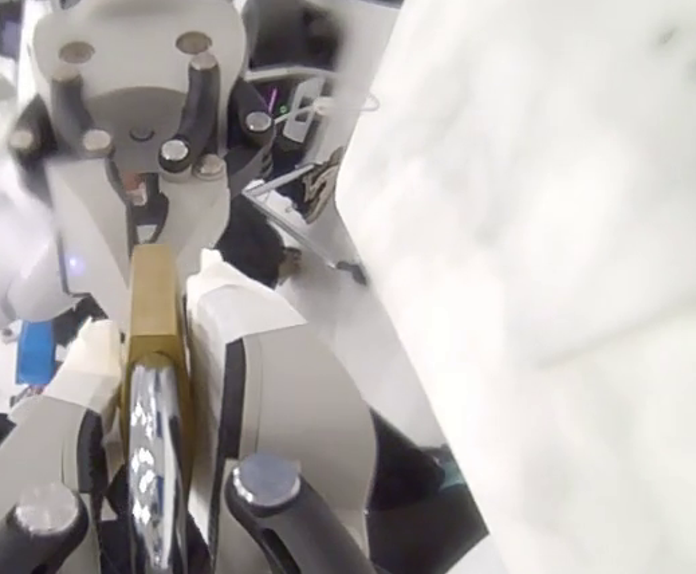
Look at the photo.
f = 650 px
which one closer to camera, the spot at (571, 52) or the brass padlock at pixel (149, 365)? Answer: The brass padlock at pixel (149, 365).
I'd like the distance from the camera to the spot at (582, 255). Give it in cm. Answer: 32.7 cm.
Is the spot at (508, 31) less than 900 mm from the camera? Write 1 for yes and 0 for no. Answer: 1
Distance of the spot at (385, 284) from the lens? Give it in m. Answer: 0.506 m.
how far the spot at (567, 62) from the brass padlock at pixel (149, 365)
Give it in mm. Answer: 311 mm.
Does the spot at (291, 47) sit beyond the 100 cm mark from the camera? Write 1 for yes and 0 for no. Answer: 1
